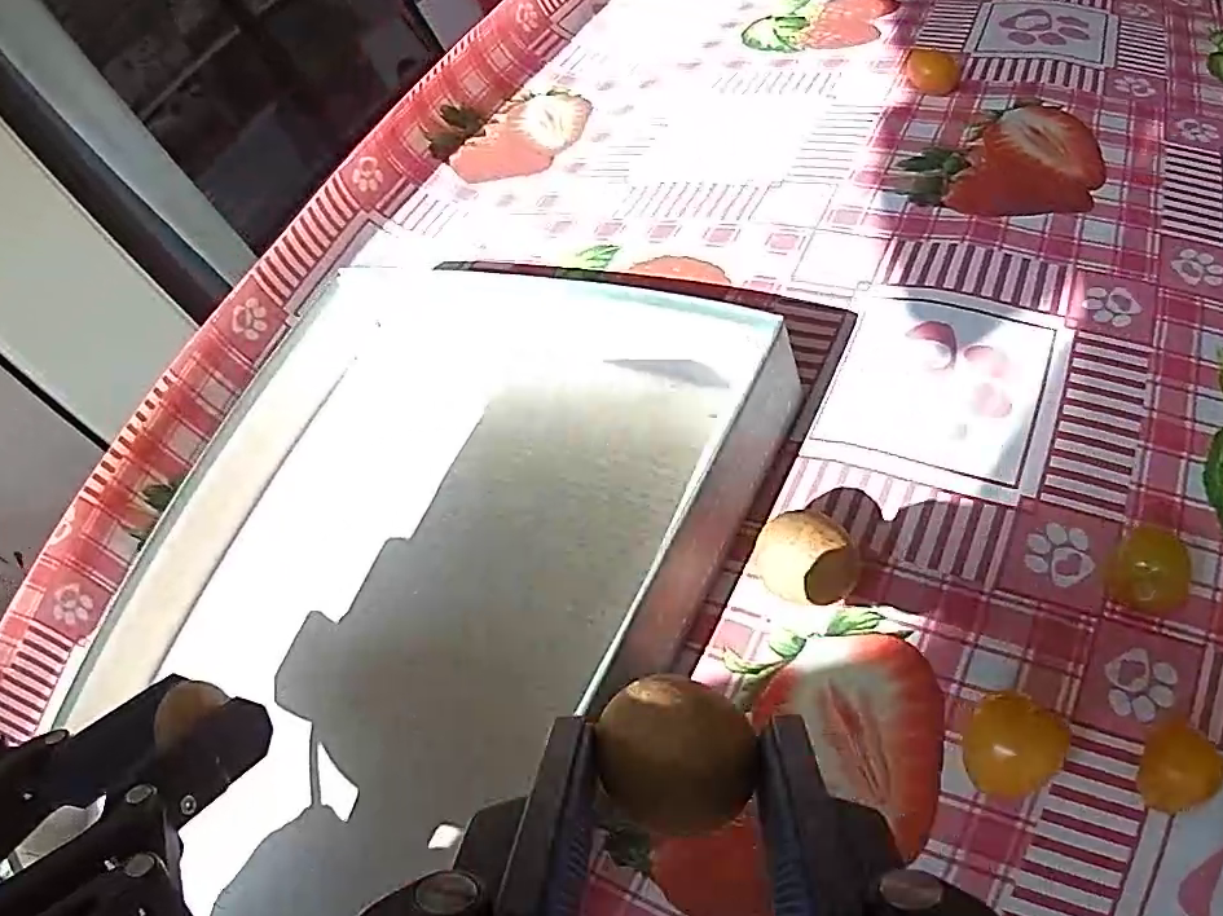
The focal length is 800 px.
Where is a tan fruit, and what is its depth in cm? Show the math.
Position in the image: (673, 741)
Opposite edges: (675, 677), (675, 835)
Size in pixels = 835 - 677 = 158 px
Physical size ≈ 2.4 cm
Depth = focal length * physical size / size in pixels = 800 * 2.4 / 158 = 12.2 cm
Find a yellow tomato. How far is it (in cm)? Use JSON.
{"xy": [1017, 741], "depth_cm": 15.1}
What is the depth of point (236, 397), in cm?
31.5
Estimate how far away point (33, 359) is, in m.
1.005
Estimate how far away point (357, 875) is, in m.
0.204
